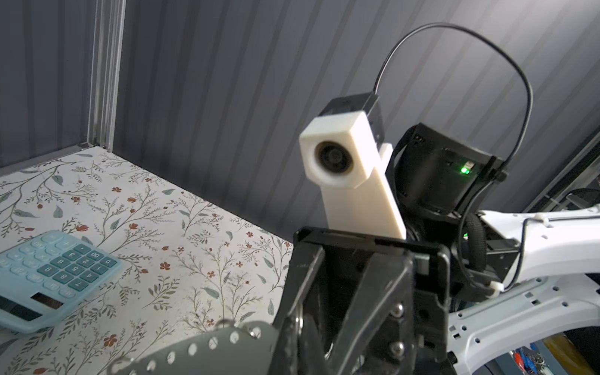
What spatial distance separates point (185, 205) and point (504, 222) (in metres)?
0.57

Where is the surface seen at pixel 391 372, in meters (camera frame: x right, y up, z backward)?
(0.048, -0.090, -0.132)

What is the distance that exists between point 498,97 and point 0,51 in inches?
34.64

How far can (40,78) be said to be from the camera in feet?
1.53

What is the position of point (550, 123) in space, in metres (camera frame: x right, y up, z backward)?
(0.500, 0.120, -0.510)

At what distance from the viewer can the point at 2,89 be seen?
417 millimetres

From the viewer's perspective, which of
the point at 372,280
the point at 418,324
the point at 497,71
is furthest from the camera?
the point at 497,71

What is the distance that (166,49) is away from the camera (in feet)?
1.80

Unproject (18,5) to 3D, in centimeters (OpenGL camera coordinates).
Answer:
(-44.9, 27.1, -39.3)

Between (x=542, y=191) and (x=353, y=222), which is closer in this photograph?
(x=353, y=222)

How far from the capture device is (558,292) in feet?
1.04

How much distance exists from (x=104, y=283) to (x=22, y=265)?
0.09 meters

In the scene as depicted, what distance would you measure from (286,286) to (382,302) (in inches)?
2.06

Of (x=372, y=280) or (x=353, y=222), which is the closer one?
(x=372, y=280)

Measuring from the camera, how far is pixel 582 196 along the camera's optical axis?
0.51m

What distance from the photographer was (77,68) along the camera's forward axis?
526mm

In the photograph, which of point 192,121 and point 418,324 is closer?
point 418,324

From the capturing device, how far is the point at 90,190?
0.49 m

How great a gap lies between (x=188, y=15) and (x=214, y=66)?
102 millimetres

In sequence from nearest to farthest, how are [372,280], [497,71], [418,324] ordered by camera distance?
1. [372,280]
2. [418,324]
3. [497,71]

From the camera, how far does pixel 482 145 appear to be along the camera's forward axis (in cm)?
54.2

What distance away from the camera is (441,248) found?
150 millimetres

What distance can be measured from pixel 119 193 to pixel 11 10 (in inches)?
12.22
